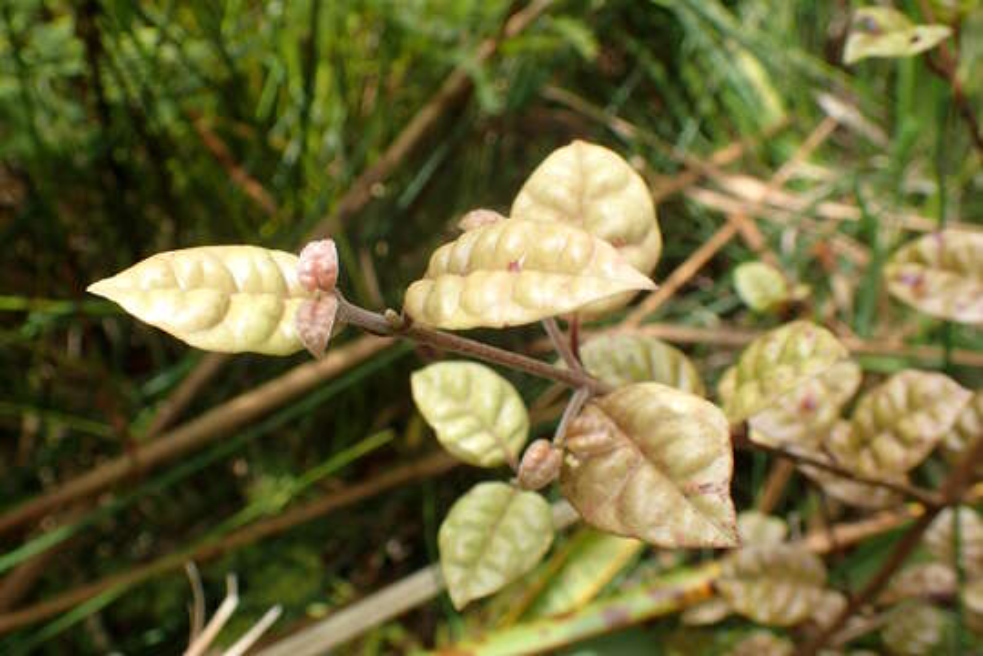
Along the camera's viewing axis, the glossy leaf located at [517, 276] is 14.7 cm out.
